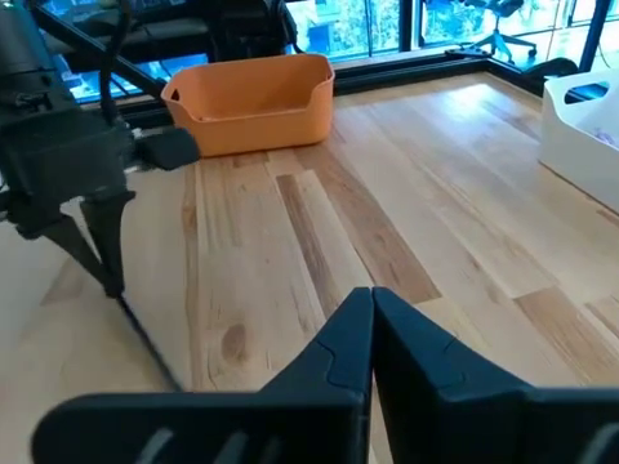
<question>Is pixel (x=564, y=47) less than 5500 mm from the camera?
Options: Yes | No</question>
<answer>Yes</answer>
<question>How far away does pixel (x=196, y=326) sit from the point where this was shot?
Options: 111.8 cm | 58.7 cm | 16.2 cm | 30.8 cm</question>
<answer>30.8 cm</answer>
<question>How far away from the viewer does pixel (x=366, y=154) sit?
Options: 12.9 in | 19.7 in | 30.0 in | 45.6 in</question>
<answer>19.7 in</answer>
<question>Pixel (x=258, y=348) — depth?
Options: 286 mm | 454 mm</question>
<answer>286 mm</answer>
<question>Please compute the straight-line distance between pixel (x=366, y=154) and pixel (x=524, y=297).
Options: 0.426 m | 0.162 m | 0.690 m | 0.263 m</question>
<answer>0.263 m</answer>
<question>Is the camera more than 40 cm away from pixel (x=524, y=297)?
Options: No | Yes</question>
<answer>No</answer>
